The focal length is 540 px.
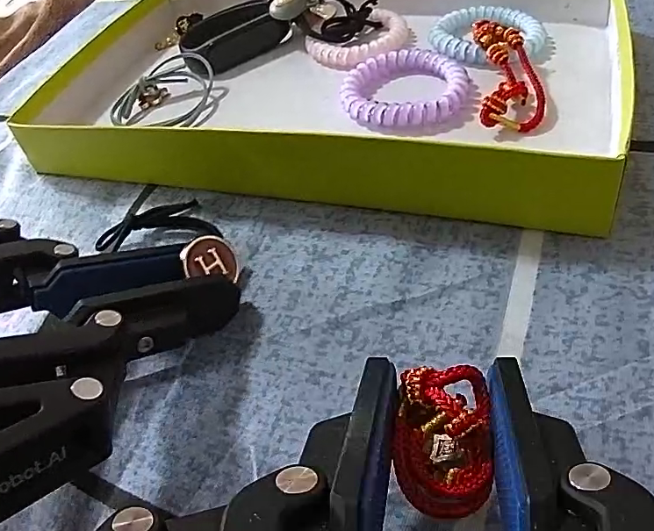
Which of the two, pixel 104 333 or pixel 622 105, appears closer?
pixel 104 333

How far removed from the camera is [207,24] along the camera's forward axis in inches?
11.39

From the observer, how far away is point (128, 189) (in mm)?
228

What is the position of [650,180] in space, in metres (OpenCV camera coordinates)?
(0.109, -0.029, 0.159)

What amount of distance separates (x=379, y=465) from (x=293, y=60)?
21.8cm

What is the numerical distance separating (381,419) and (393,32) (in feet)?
0.65

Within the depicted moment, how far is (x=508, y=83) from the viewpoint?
189 mm

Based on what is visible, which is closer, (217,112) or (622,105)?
(622,105)

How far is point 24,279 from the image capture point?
14.6cm

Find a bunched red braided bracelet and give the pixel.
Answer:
(445, 442)

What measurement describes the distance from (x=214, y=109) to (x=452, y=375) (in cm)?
18.2

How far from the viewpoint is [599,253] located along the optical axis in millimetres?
148

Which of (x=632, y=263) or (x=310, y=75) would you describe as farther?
(x=310, y=75)

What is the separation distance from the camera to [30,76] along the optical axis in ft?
1.18

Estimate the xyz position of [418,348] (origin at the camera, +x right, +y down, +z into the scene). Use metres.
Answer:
(0.025, 0.023, 0.146)

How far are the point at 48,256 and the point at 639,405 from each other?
6.76 inches

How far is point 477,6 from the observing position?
0.25 metres

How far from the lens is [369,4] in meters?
0.27
